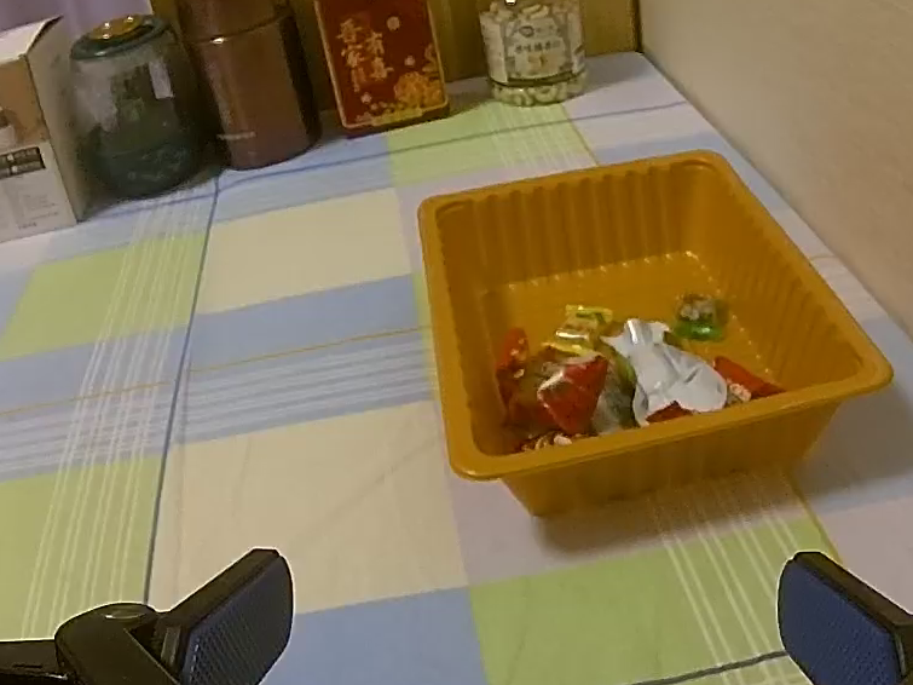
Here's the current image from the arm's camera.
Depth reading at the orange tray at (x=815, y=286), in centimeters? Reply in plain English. The distance between the camera and the orange tray at (x=815, y=286) comes out to 47.6 cm.
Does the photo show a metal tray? no
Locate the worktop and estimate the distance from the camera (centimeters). (x=296, y=407), 55.0 cm
